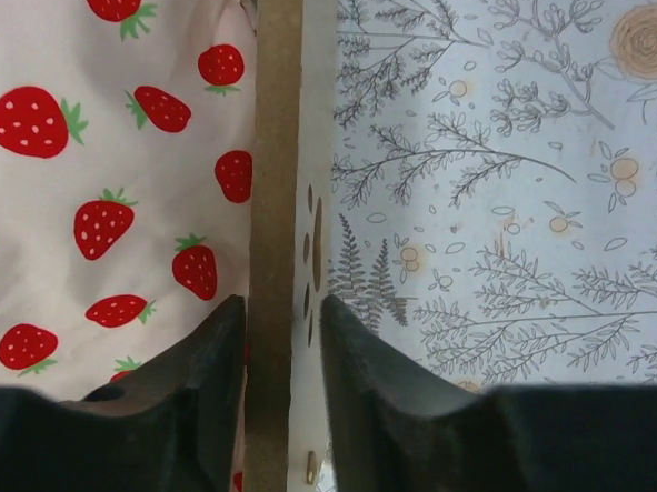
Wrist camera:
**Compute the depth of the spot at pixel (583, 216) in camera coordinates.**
10.3 inches

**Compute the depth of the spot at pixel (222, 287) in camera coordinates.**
5.9 inches

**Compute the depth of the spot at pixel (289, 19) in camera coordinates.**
5.0 inches

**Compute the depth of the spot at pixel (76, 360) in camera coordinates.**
5.5 inches

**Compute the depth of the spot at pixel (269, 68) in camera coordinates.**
5.0 inches

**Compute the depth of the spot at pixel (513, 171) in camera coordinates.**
10.4 inches

